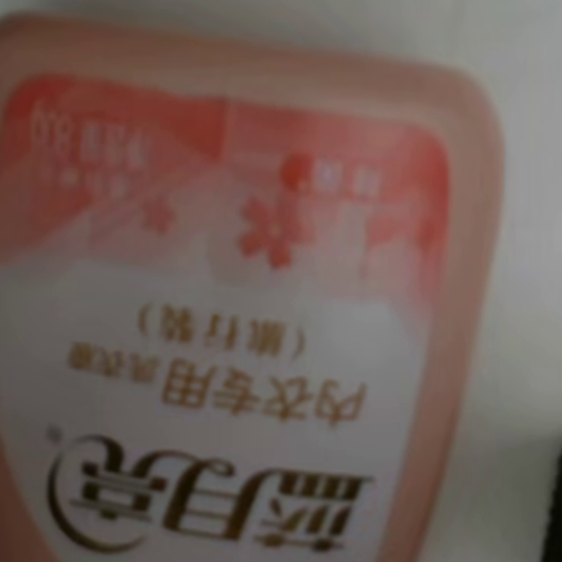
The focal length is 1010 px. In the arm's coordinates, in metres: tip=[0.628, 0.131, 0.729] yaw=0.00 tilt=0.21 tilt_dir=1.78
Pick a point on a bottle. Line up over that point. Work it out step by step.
Bottle: pixel (219, 246)
Where the gripper would land: (220, 489)
Offset right in the image ≈ 0.000 m
Offset up in the image ≈ 0.036 m
Image right, in the arm's axes = (cos(yaw), sin(yaw)) = (cos(0.00), sin(0.00)) = (1.000, 0.000)
Image up, in the arm's axes = (-sin(yaw), cos(yaw)) = (0.000, 1.000)
Move = offset right × image right + offset up × image up = 0.000 × (1.000, 0.000) + 0.036 × (0.000, 1.000) = (0.000, 0.036) m
Goal = tip + move = (0.628, 0.131) + (0.000, 0.036) = (0.628, 0.167) m
Distance to move = √(0.000² + 0.036²) = 0.036 m
Lined up to begin with (within 0.02 m)? 0.036 ≥ 0.02, so no
